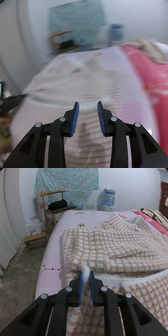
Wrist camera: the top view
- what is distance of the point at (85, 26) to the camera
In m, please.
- 1.413 m from the camera.
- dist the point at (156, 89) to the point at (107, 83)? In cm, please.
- Roughly 17.9 cm in a straight line.
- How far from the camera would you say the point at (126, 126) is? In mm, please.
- Maybe 63 mm.
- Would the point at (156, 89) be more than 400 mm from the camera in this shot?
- No
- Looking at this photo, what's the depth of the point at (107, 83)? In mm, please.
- That's 245 mm.
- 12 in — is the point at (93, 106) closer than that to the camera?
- Yes
